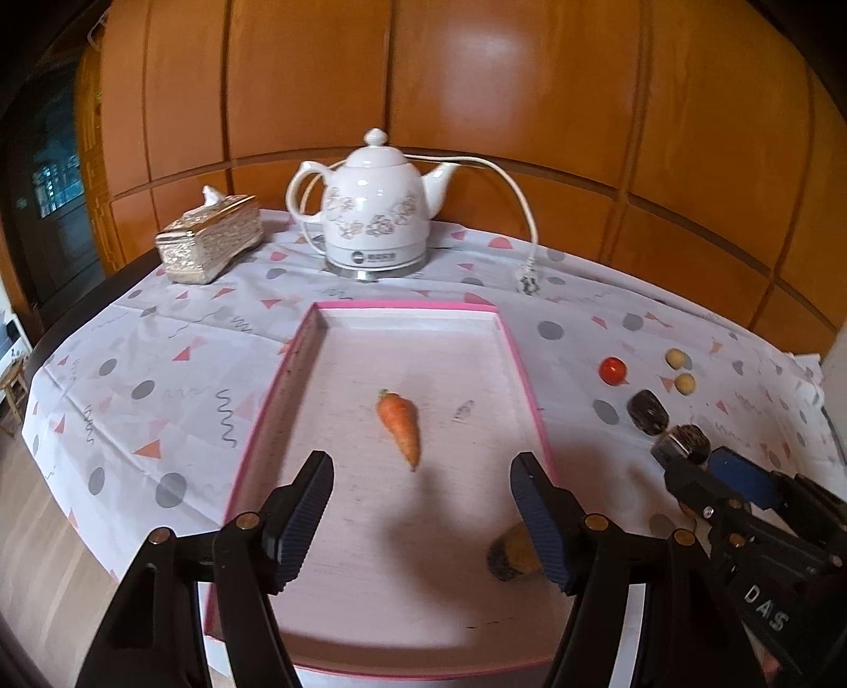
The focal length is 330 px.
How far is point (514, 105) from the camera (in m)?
0.346
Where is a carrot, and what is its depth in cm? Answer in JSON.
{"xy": [398, 414], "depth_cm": 22.3}
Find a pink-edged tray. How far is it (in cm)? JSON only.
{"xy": [395, 593], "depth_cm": 14.8}
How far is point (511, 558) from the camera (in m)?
0.142
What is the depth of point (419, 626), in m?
0.134
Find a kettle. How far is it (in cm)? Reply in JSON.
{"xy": [377, 204], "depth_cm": 35.2}
